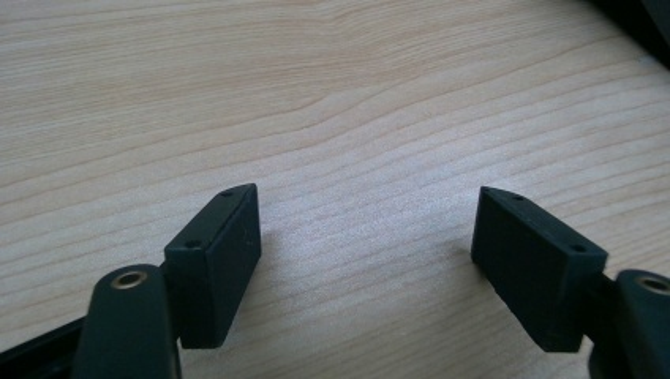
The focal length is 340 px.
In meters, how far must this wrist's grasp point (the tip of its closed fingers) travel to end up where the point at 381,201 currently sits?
0.009

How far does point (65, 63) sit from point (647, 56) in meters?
0.259

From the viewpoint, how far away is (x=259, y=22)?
0.163 m

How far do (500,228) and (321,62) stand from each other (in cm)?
10.6

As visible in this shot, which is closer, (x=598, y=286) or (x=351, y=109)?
(x=598, y=286)

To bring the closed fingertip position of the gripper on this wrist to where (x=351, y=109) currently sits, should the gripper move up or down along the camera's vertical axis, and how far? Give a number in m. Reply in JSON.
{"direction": "up", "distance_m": 0.040}

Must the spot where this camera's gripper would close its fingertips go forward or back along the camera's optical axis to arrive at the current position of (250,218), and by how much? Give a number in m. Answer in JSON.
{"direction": "back", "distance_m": 0.027}

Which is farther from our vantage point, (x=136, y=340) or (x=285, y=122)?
(x=285, y=122)

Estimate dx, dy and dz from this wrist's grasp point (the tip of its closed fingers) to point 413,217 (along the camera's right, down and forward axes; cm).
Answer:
(1.7, 0.2, 0.2)

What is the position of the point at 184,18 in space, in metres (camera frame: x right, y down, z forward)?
(-0.073, -0.083, 0.164)

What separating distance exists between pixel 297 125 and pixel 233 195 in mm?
56

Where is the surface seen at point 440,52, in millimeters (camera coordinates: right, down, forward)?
(47, -62, 155)

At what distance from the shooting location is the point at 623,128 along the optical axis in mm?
134

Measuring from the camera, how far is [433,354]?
96 mm

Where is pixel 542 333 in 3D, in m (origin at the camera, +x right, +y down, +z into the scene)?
(0.041, 0.029, 0.068)

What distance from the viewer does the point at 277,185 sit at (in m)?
0.121

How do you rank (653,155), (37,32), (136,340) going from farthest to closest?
(37,32) → (653,155) → (136,340)

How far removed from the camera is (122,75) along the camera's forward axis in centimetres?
14.6

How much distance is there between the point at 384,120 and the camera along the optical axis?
135 millimetres

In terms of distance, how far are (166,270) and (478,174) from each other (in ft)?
0.343

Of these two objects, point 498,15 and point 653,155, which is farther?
point 498,15

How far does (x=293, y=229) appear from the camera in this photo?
0.113 meters

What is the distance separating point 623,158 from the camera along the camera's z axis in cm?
12.7

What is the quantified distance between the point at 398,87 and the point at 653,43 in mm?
124

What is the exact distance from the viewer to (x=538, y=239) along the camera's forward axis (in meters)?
0.068

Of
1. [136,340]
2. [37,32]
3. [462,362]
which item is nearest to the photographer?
[136,340]

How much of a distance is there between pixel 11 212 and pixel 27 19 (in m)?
0.106
